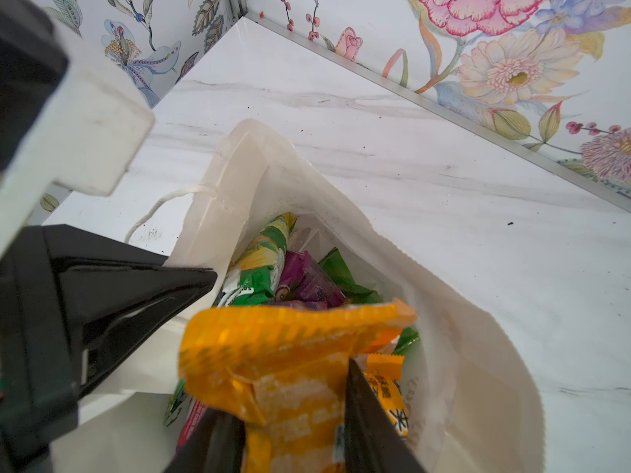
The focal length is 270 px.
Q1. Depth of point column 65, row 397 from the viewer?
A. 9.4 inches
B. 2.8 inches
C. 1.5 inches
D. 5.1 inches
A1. B.

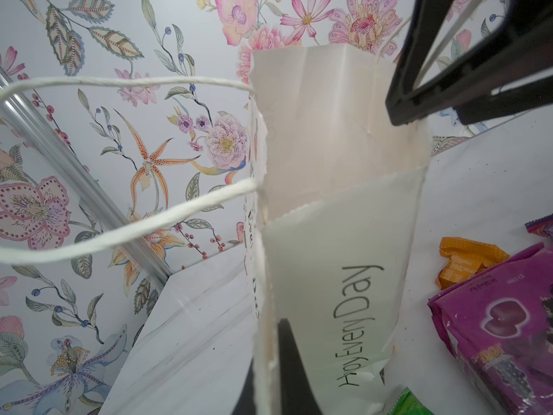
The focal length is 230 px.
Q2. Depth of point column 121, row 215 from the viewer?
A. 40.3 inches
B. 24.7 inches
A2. B.

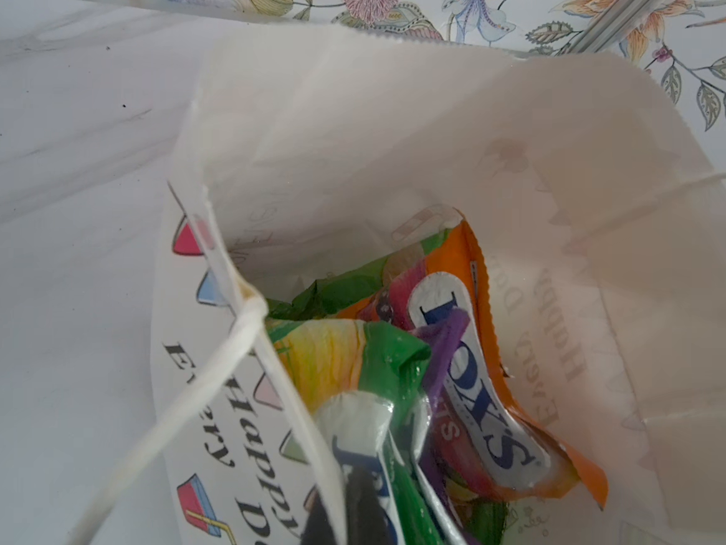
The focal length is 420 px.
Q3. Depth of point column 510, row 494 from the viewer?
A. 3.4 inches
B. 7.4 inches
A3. B.

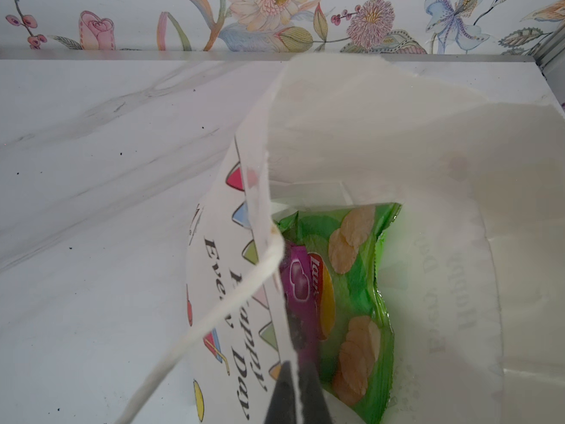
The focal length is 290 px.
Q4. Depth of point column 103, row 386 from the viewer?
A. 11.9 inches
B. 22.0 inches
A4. A.

